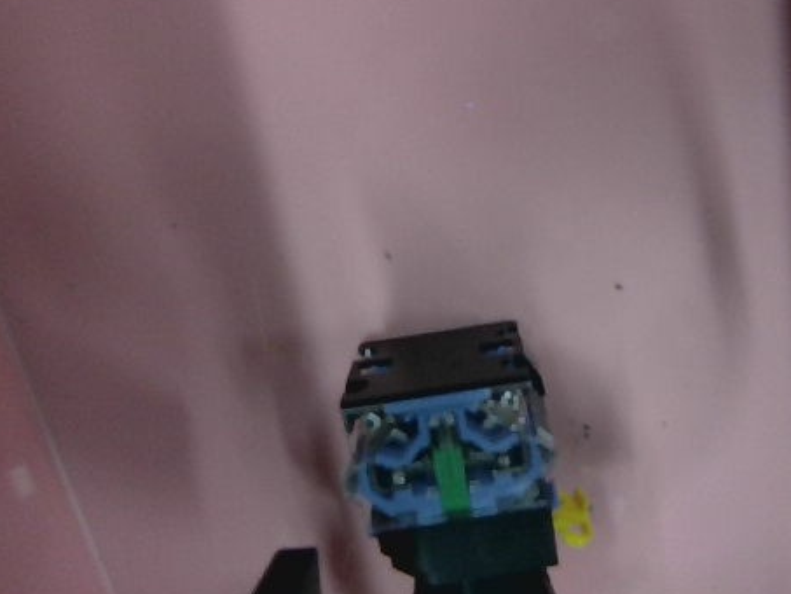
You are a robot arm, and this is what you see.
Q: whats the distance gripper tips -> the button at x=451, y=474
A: 1.5 in
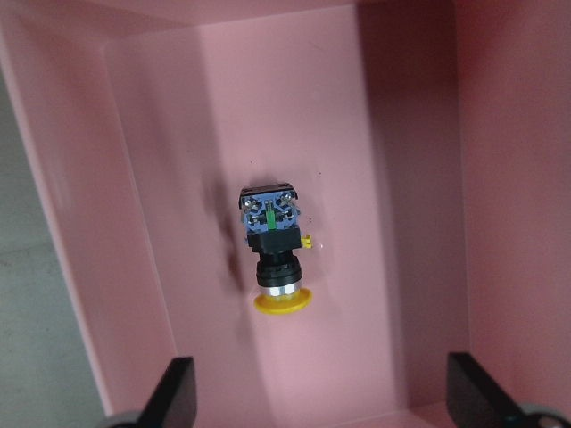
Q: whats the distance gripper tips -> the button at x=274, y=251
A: 3.9 in
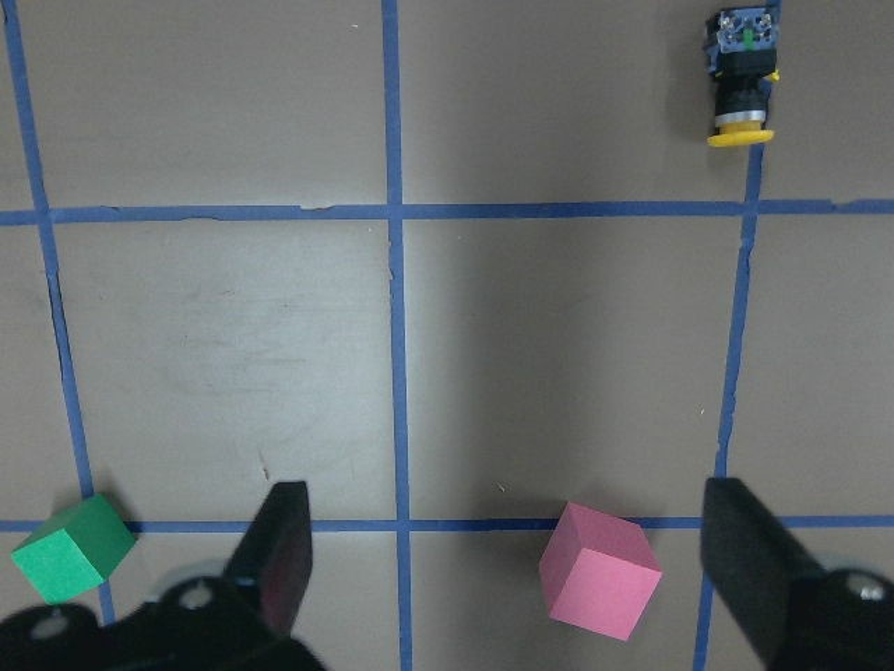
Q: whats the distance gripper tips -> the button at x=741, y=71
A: 13.2 in
